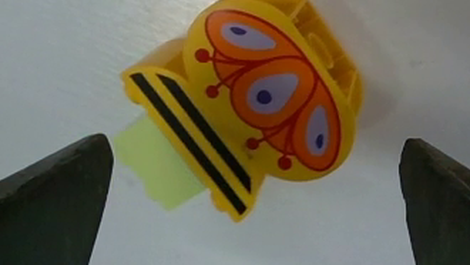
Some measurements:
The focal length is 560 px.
In the camera's image, would moving the pale green block at (x=163, y=171) straight to the left head it toward the butterfly brick at (x=269, y=93)? No
Would a left-to-right scan of this photo reach the pale green block at (x=163, y=171) before the butterfly brick at (x=269, y=93)? Yes
Scanning upward from the bottom edge of the image, which of the butterfly brick at (x=269, y=93) or the pale green block at (x=163, y=171) do you hit first? The pale green block
Once the picture is rotated 180 degrees, which would have the smaller top-origin y pixel value, the pale green block at (x=163, y=171) or the butterfly brick at (x=269, y=93)? The pale green block
